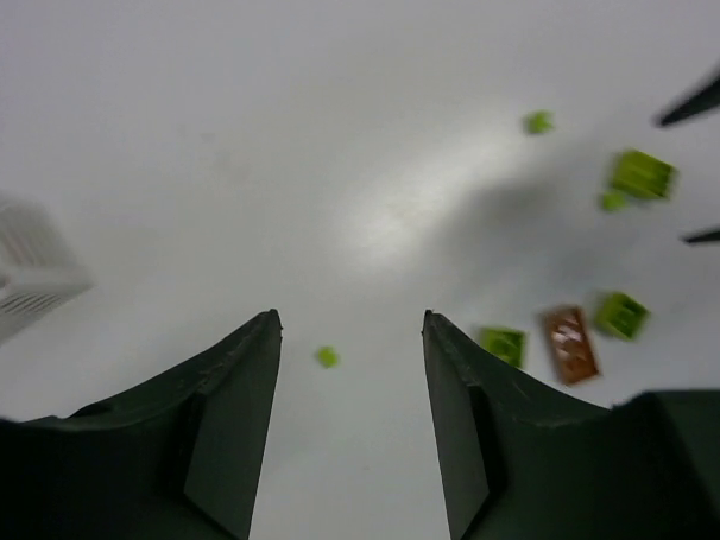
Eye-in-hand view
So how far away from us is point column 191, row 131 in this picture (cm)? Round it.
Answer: 37
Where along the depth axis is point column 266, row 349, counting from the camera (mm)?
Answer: 140
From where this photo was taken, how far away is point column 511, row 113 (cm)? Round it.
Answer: 40
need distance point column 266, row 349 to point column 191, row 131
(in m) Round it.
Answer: 0.29
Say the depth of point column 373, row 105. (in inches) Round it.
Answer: 15
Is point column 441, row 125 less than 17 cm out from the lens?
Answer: no
